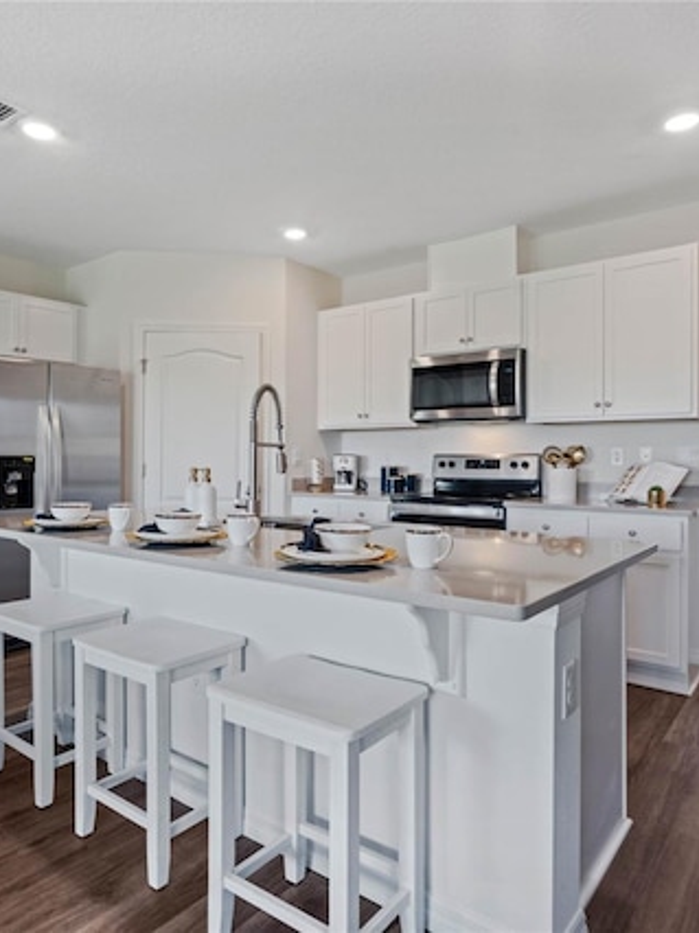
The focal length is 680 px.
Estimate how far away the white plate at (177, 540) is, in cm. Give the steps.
Opposite edges: (133, 537), (225, 537)
Actual span ~ 26.6 cm
Apparent span = 225 - 133 = 92 px
Depth = focal length * actual span / apparent span = 680 * 26.6 / 92 = 196.6 cm
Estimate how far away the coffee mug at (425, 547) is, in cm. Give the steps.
Opposite edges: (405, 547), (452, 547)
Actual span ~ 10.6 cm
Apparent span = 452 - 405 = 47 px
Depth = focal length * actual span / apparent span = 680 * 10.6 / 47 = 153.4 cm
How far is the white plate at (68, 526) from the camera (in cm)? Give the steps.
Opposite edges: (30, 523), (107, 523)
Actual span ~ 26.7 cm
Apparent span = 107 - 30 = 77 px
Depth = focal length * actual span / apparent span = 680 * 26.7 / 77 = 235.8 cm
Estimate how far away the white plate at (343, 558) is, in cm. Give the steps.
Opposite edges: (276, 555), (395, 556)
Actual span ~ 27.7 cm
Apparent span = sqrt((395 - 276)**2 + (556 - 555)**2) = 119 px
Depth = focal length * actual span / apparent span = 680 * 27.7 / 119 = 158.3 cm
